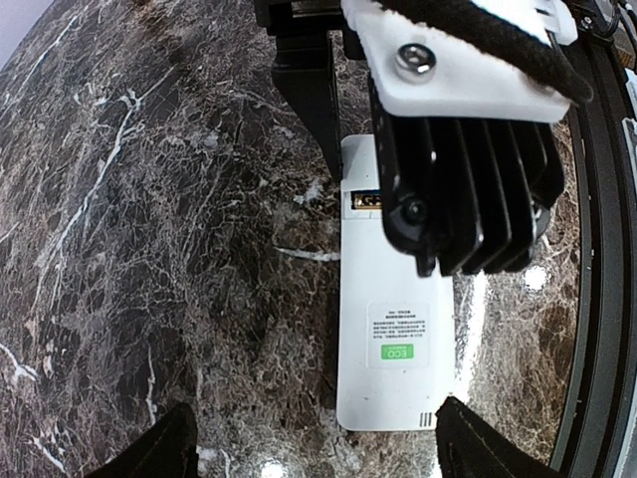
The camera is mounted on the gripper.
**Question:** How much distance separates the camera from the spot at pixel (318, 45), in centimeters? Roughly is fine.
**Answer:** Around 11 cm.

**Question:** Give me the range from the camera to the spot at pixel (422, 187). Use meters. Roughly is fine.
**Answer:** 0.06 m, roughly.

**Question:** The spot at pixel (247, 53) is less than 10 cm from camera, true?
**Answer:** no

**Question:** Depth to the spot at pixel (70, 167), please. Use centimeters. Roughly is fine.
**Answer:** Approximately 23 cm.

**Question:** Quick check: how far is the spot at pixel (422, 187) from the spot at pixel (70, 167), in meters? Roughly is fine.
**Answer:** Looks like 0.28 m.

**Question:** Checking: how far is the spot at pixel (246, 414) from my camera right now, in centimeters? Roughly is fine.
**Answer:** The depth is 16 cm.

